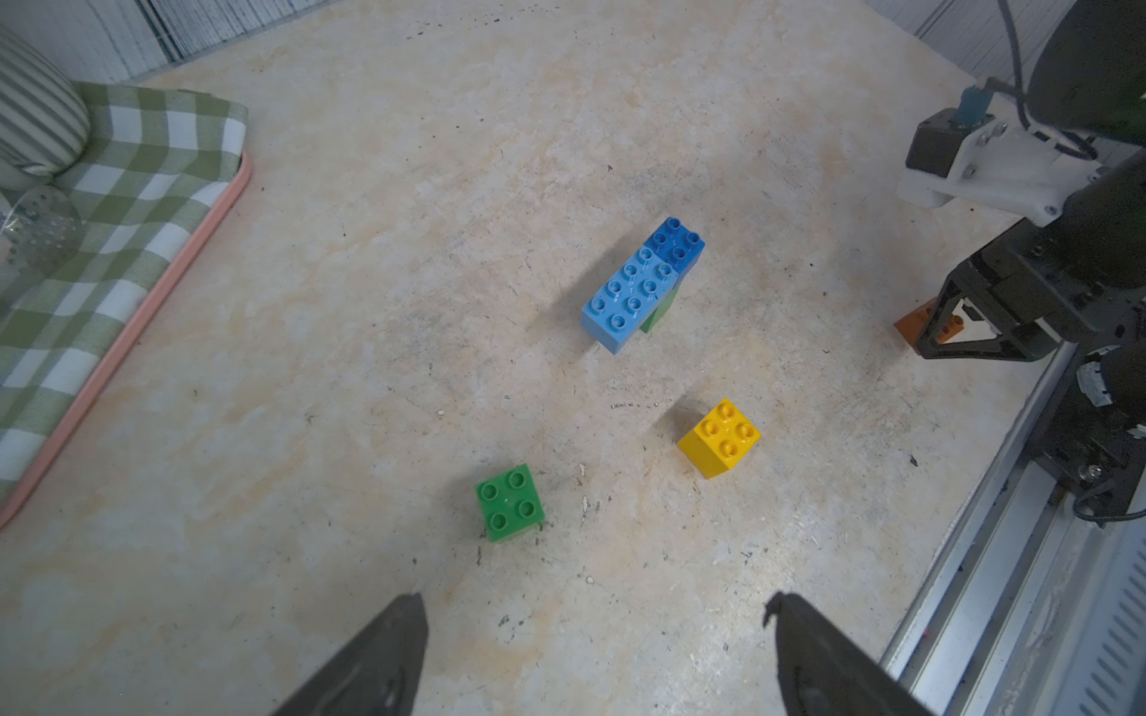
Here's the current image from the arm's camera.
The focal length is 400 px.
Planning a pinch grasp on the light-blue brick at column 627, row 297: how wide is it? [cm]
~3.2 centimeters

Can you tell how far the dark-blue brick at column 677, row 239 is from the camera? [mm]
~272 millimeters

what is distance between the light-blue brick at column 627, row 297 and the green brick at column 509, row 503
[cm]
~13.5 centimeters

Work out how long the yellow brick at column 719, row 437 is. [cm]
~4.4 centimeters

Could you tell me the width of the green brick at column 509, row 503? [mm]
~31 millimeters

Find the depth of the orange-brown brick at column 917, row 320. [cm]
~32.1 centimeters

